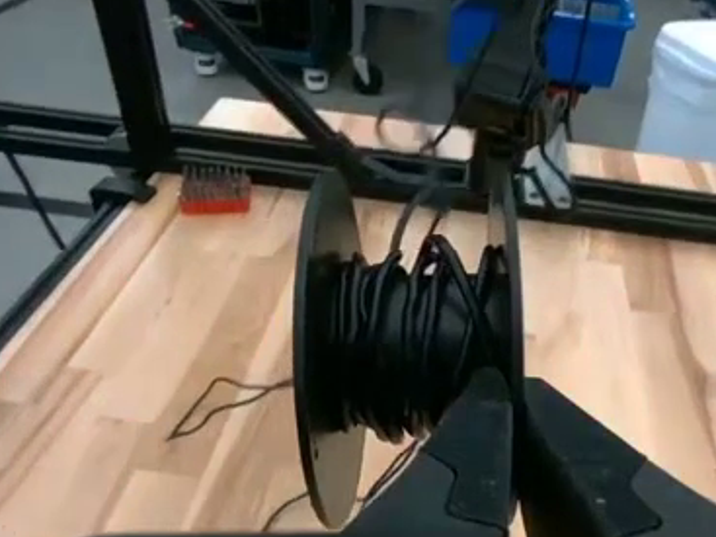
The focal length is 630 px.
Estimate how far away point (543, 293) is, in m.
0.578
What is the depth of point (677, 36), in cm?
161.4
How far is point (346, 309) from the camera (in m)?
0.125
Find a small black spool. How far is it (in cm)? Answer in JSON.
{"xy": [393, 325], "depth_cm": 12.5}
